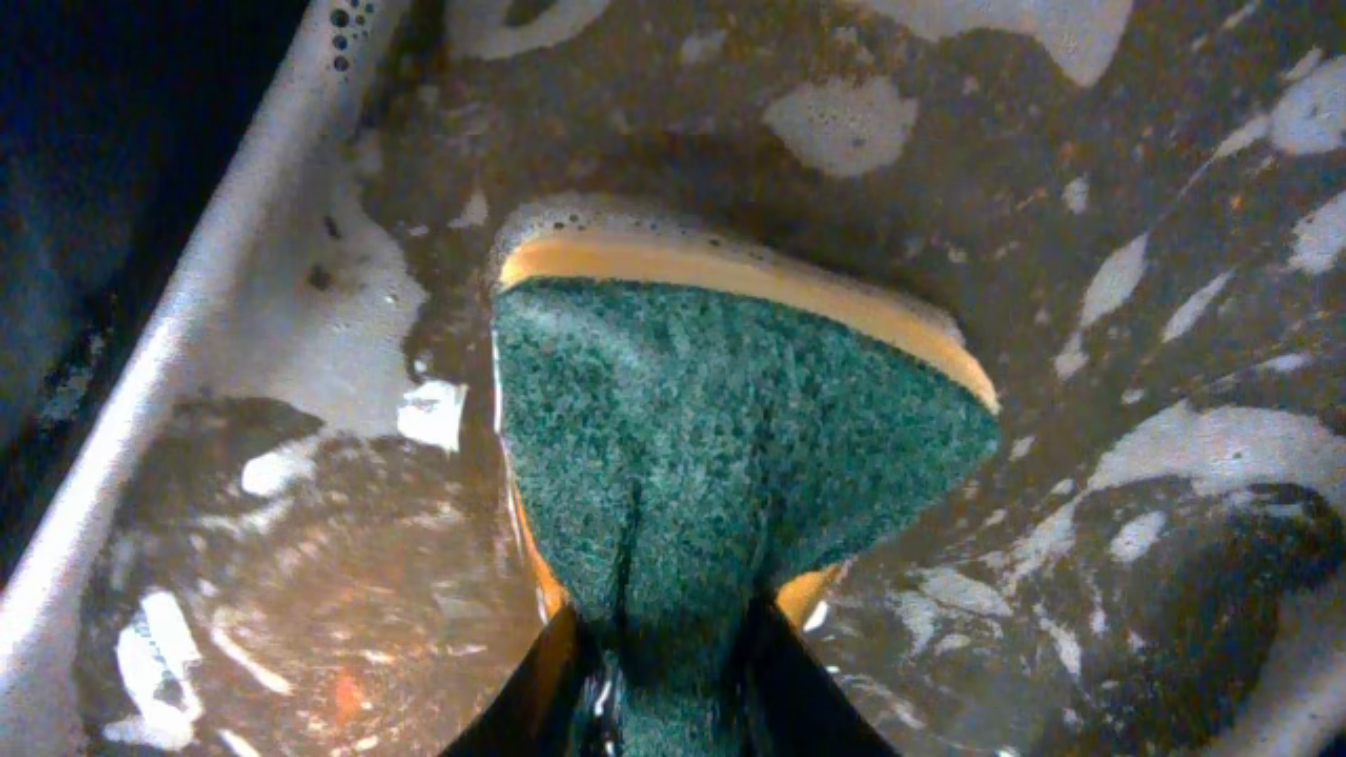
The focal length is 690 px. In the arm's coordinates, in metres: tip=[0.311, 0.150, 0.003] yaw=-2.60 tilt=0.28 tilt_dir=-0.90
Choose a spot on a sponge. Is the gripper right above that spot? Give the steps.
Sponge: at (749, 408)
Where the gripper would land: (673, 605)
Gap right in the image: about 0.010 m
Gap up in the image: about 0.034 m
Image right, in the arm's axes = (cos(yaw), sin(yaw)) = (cos(-2.60), sin(-2.60)) = (-0.857, -0.516)
Image up, in the arm's axes = (-sin(yaw), cos(yaw)) = (0.516, -0.857)
Move = gap right * image right + gap up * image up = 0.010 * (-0.857, -0.516) + 0.034 * (0.516, -0.857) = (0.009, -0.034) m
New position = tip + move = (0.311, 0.150) + (0.009, -0.034) = (0.320, 0.116) m
Length of the move = sqrt(0.009^2 + (-0.034)^2) = 0.035 m
Lined up (within 0.02 m)? 0.035 >= 0.02, so no
